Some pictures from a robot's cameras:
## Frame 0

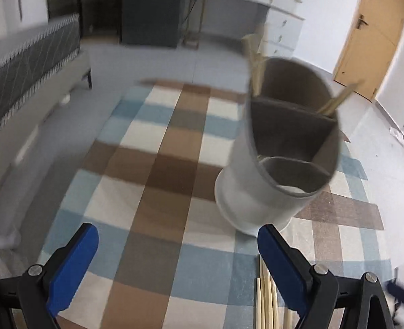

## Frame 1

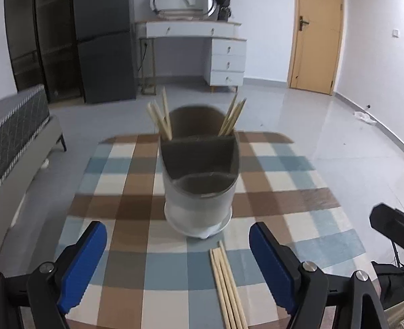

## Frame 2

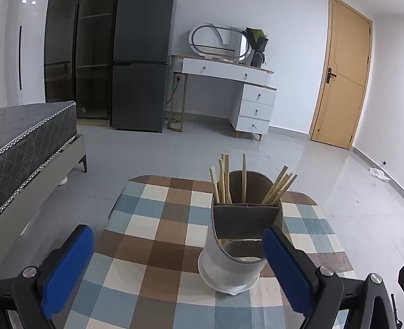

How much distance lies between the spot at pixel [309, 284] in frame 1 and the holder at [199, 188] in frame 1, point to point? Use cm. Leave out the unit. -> 22.0
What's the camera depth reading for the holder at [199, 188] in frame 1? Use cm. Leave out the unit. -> 27.7
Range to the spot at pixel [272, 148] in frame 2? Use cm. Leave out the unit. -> 201.5
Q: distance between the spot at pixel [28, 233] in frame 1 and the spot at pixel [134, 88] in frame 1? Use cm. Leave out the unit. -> 148.7
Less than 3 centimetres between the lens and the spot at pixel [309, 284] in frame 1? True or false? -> false
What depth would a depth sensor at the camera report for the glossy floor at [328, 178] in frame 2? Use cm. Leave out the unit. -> 162.3
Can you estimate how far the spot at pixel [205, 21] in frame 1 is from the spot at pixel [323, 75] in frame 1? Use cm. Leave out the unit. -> 202.7
